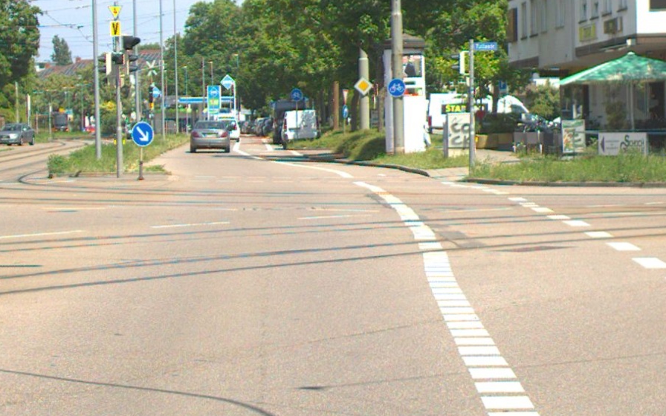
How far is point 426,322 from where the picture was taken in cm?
1869

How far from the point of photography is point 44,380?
14.8 meters

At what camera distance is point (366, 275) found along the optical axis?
23.8m

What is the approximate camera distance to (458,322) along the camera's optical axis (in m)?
18.6

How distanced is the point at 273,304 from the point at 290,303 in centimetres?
33

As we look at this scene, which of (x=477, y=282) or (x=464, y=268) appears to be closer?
(x=477, y=282)

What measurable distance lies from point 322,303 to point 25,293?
2926 millimetres

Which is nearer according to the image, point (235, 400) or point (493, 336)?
point (235, 400)

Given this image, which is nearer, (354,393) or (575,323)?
(354,393)

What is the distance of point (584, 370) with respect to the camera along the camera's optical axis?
49.4 feet

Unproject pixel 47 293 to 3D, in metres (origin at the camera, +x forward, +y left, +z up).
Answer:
(21.80, 2.45, -0.73)

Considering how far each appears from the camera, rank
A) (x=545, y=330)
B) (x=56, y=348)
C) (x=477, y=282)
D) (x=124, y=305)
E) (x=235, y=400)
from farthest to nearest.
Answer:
(x=477, y=282), (x=124, y=305), (x=545, y=330), (x=56, y=348), (x=235, y=400)

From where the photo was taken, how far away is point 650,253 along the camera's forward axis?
87.4ft

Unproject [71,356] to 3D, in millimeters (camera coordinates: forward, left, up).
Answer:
(16299, 1671, -944)

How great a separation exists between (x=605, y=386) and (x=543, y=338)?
9.97 ft

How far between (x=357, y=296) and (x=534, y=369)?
6451 millimetres

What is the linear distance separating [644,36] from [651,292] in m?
57.2

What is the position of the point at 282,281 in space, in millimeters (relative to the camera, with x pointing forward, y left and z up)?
(23268, 465, -661)

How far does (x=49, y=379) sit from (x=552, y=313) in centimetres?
555

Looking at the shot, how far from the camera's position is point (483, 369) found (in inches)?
596

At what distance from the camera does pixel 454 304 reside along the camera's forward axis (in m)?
20.3

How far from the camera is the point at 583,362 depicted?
50.8 feet

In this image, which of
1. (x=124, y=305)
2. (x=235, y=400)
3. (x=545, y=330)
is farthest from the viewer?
(x=124, y=305)
